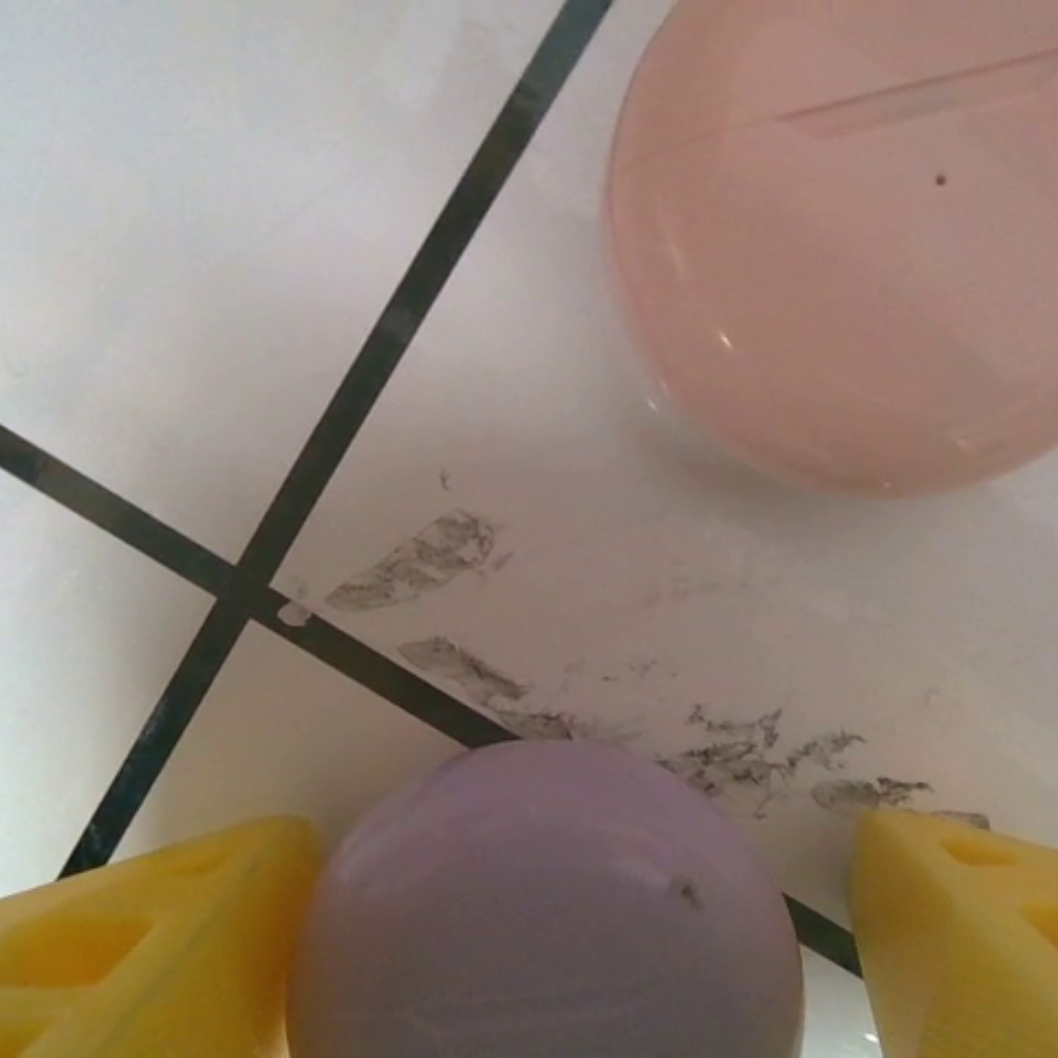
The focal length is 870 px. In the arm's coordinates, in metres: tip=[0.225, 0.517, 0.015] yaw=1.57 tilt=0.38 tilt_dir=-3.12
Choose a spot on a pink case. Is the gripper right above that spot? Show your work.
Pink case: at (909, 221)
Spot straight below the gripper: (582, 859)
Offset right in the picture ≈ 0.027 m
Offset up in the picture ≈ 0.060 m
Picture right, in the arm's axes = (cos(yaw), sin(yaw)) = (cos(1.57), sin(1.57)) = (0.001, 1.000)
Picture up, in the arm's axes = (-sin(yaw), cos(yaw)) = (-1.000, 0.001)
Move = offset right · picture right + offset up · picture up = 0.027 · (0.001, 1.000) + 0.060 · (-1.000, 0.001) = (-0.060, 0.027) m
Goal = tip + move = (0.225, 0.517) + (-0.060, 0.027) = (0.165, 0.544) m
Distance to move = √((-0.060)² + 0.027²) = 0.066 m
Lined up (within 0.02 m)? 0.066 ≥ 0.02, so no
